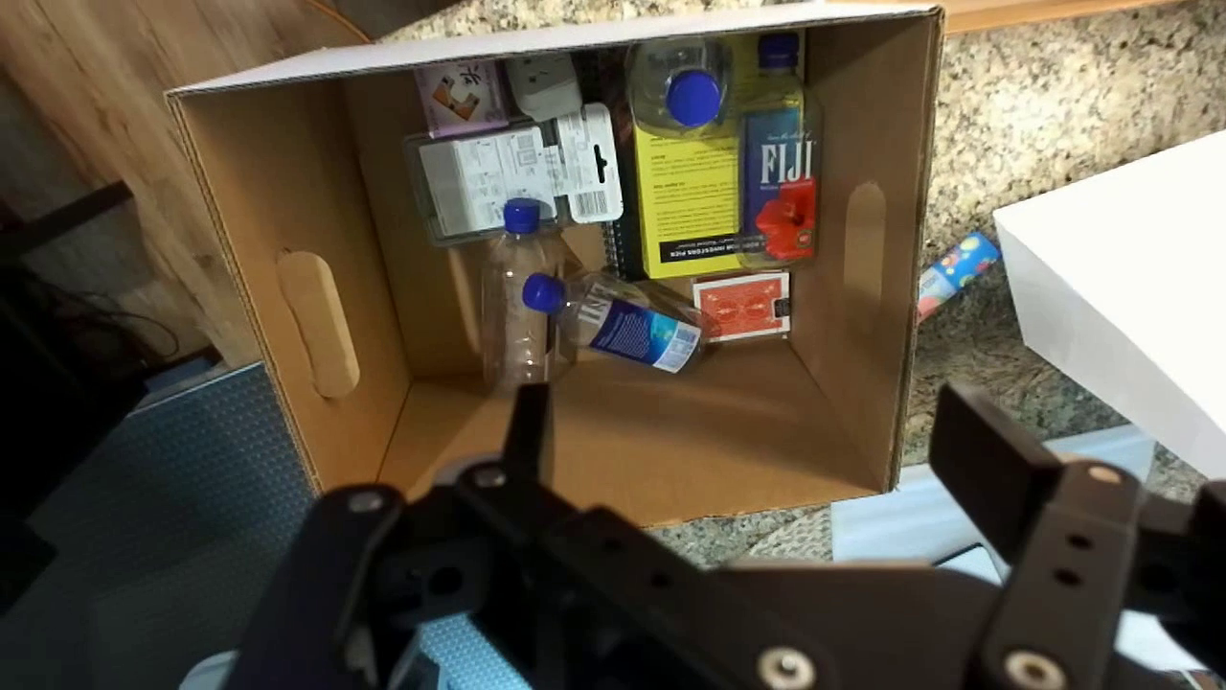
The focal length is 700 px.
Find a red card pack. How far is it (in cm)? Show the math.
Pixel: (743, 307)
Edge pixels: (700, 312), (789, 302)
Span in the image = sqrt((789 - 700)^2 + (312 - 302)^2) = 90 px
Physical span ≈ 8.7 cm
Depth = focal length * physical span / span in the image = 700 * 8.7 / 90 = 67.7 cm
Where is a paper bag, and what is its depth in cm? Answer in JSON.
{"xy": [1135, 277], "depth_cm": 49.3}
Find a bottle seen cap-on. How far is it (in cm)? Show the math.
Pixel: (676, 90)
Edge pixels: (681, 73), (706, 124)
Span in the image = sqrt((706 - 681)^2 + (124 - 73)^2) = 57 px
Physical span ≈ 3.1 cm
Depth = focal length * physical span / span in the image = 700 * 3.1 / 57 = 38.1 cm
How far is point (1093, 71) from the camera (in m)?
0.62
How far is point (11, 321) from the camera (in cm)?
138.5
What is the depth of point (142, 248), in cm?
150.8
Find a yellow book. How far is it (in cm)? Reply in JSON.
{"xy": [686, 193], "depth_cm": 60.1}
